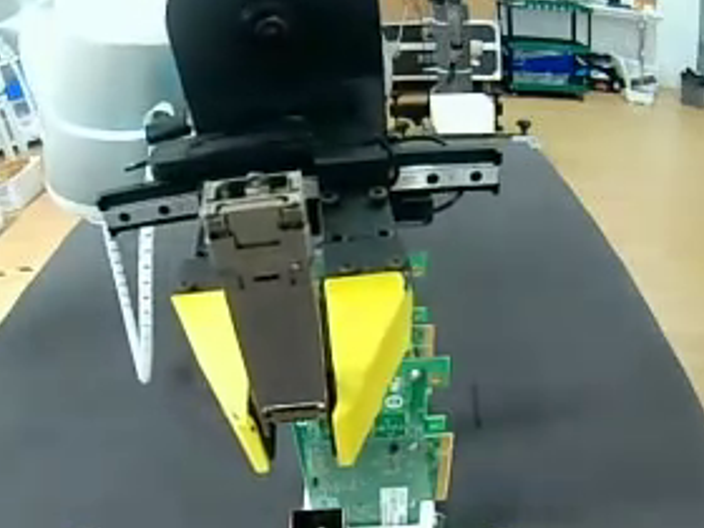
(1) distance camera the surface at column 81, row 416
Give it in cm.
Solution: 38.2 centimetres
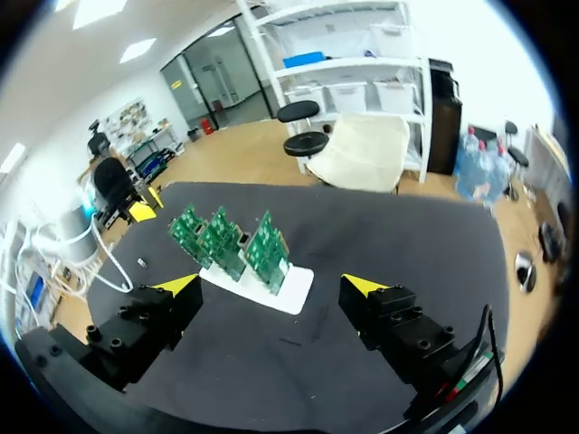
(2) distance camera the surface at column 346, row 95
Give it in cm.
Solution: 110.0 centimetres
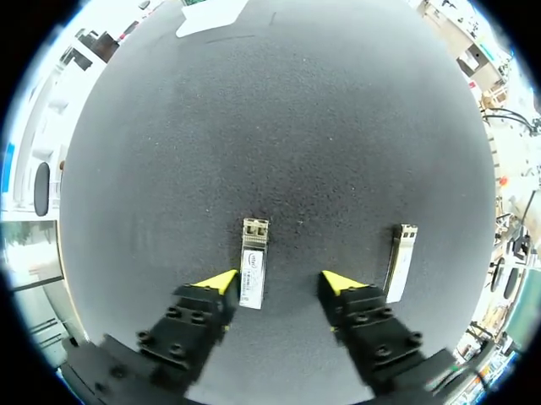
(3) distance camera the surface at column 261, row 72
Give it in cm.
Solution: 10.9 centimetres
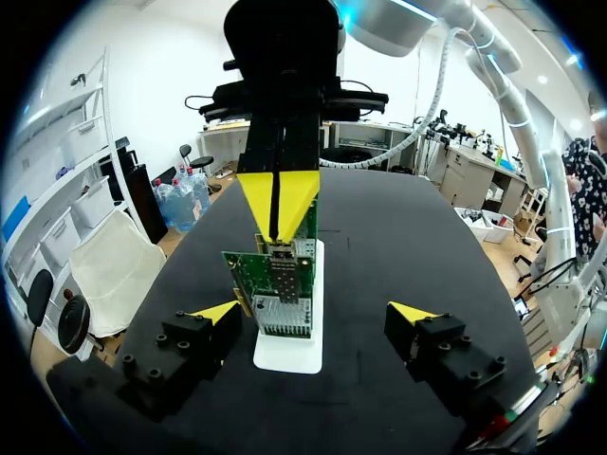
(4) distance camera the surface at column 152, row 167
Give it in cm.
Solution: 157.8 centimetres
